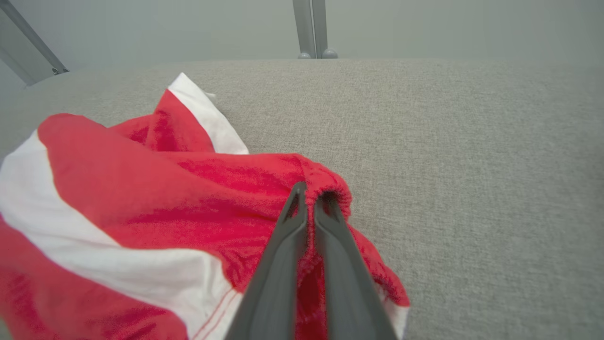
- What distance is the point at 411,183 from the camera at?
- 14.8 cm
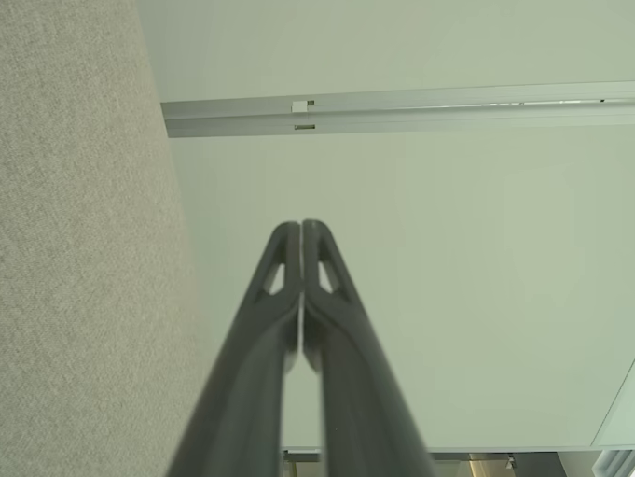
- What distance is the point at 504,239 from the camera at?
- 89.8 cm
